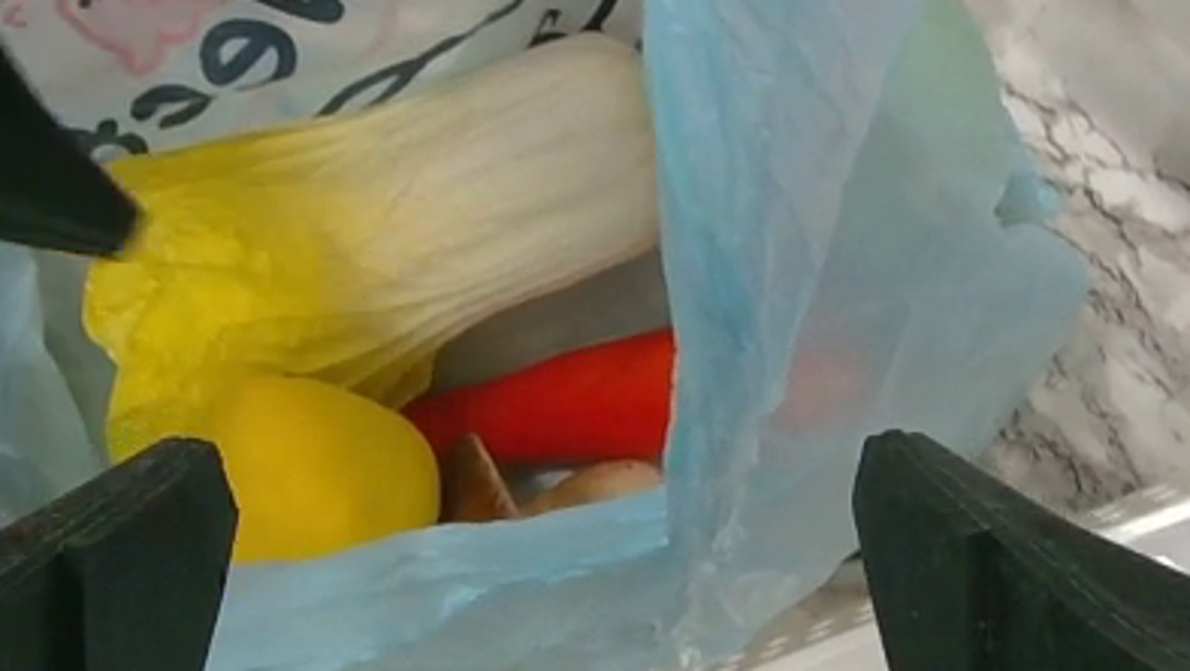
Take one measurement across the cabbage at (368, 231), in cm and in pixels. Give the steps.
True span ≈ 9.5 cm
Opposite edges: (337, 116), (413, 396)
Apparent span = sqrt((413 - 337)^2 + (396 - 116)^2) = 290 px
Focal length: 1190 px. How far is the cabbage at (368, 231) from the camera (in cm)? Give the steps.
Depth = focal length * true span / apparent span = 1190 * 9.5 / 290 = 39.0 cm
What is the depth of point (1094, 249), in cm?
37.5
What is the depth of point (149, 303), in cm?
34.9
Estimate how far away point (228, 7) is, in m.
0.288
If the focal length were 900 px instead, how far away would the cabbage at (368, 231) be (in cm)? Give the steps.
Depth = focal length * true span / apparent span = 900 * 9.5 / 290 = 29.5 cm
